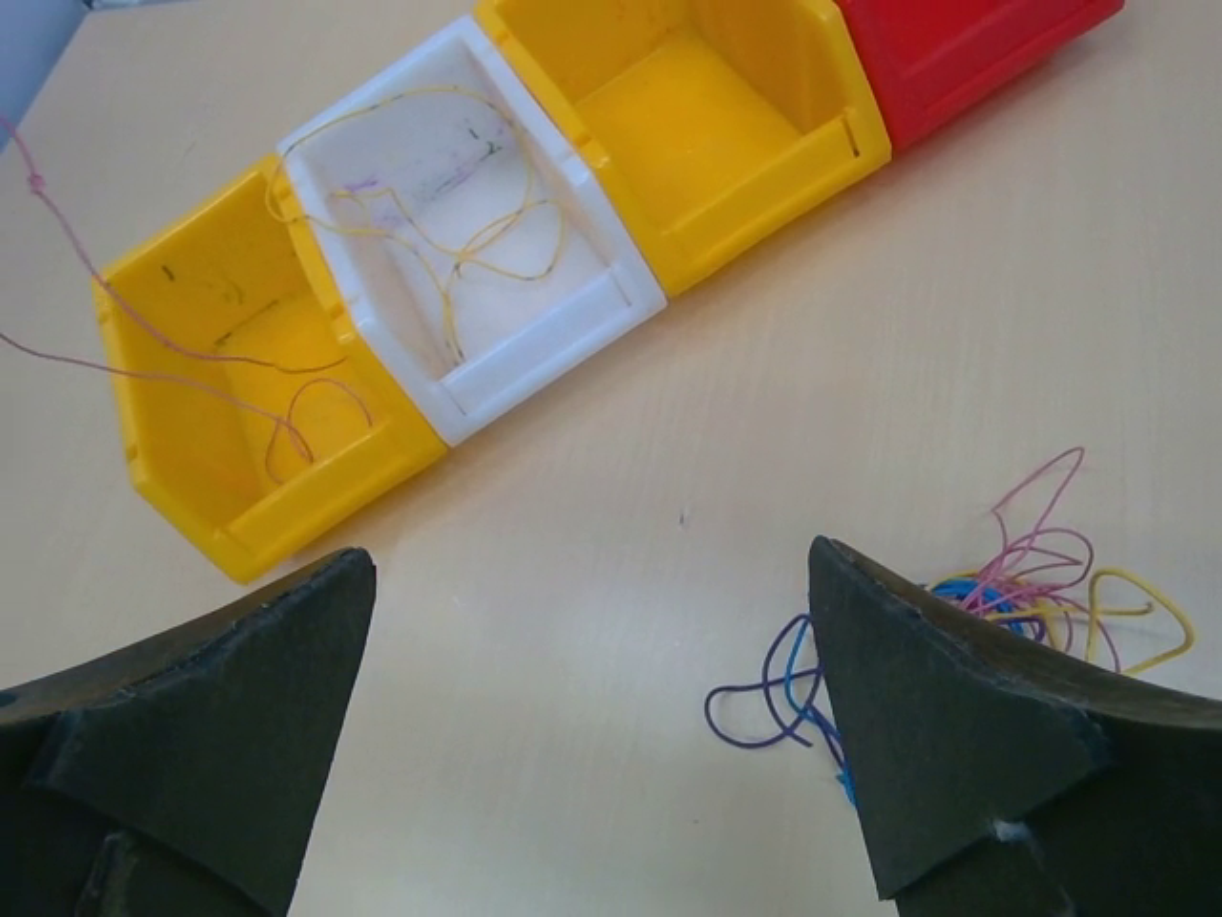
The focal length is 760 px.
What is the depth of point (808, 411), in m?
0.333
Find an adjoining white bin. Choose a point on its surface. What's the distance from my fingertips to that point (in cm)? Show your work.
Where the fingertips would meet: pixel (588, 561), depth ≈ 14.9 cm
Adjoining white bin: pixel (443, 191), depth ≈ 44.8 cm
Forward = object depth - fingertip depth = 44.8 - 14.9 = 29.9 cm
Right of the fingertips ≈ -9.7 cm
Down from the fingertips ≈ -18.1 cm
Distance = √(forward² + right² + down²) = √(29.9² + (-9.7)² + (-18.1)²) = 36.3 cm
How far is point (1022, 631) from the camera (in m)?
0.277
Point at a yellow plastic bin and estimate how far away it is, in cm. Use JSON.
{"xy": [718, 115], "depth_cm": 40.7}
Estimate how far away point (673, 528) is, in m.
0.333
